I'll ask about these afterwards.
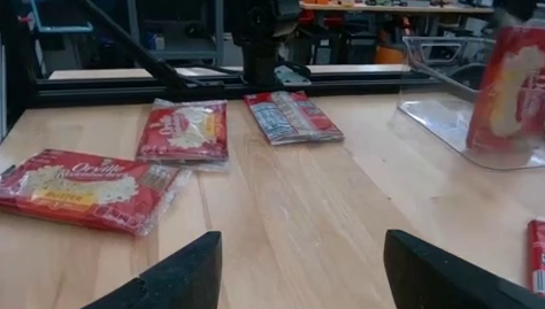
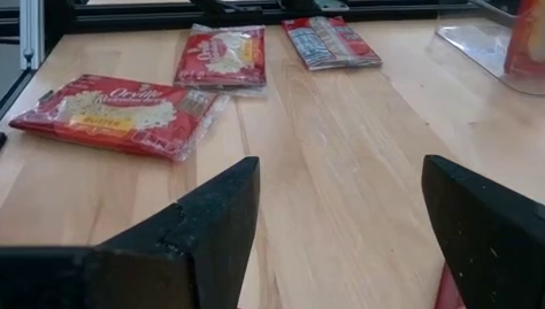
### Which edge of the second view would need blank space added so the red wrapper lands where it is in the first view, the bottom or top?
top

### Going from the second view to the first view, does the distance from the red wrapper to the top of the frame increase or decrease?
increase

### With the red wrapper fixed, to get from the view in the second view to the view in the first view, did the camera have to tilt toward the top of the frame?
yes

